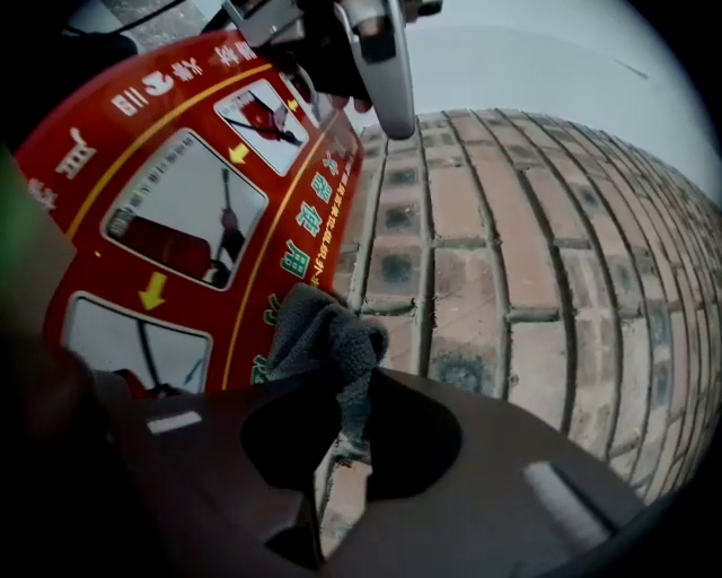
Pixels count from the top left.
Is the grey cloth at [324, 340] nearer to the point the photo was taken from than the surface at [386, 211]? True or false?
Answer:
True.
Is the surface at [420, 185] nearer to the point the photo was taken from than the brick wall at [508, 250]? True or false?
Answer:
False.
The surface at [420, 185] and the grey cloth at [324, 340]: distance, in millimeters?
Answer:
197
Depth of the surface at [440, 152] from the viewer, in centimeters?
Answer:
19.3
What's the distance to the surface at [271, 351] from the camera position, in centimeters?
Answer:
10.3
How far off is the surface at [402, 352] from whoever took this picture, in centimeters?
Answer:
12.2
